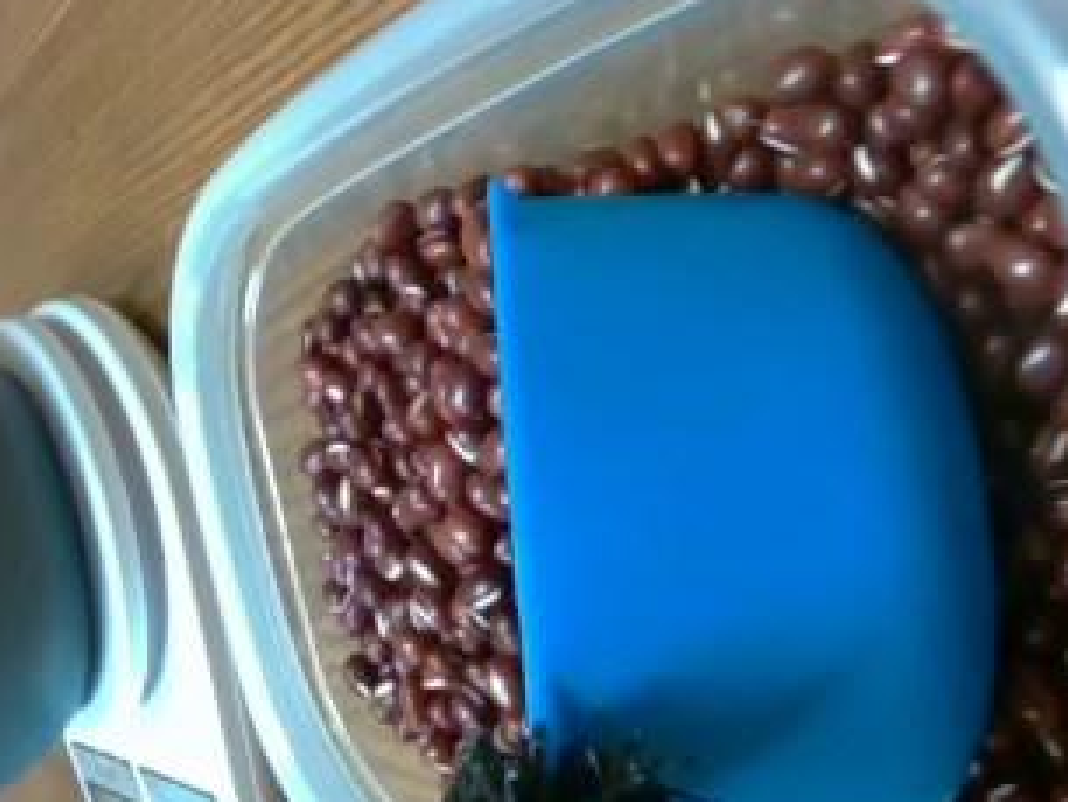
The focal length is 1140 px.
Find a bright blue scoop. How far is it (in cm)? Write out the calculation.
Pixel: (747, 478)
Opposite edges: (516, 545), (984, 511)
Apparent span = √((984 − 516)² + (545 − 511)²) = 469 px
Real span ≈ 4.6 cm
Distance from the camera = focal length × real span ÷ apparent span = 1140 × 4.6 ÷ 469 = 11.2 cm
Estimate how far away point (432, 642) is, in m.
0.176
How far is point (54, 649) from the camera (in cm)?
32.6
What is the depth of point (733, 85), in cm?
13.0
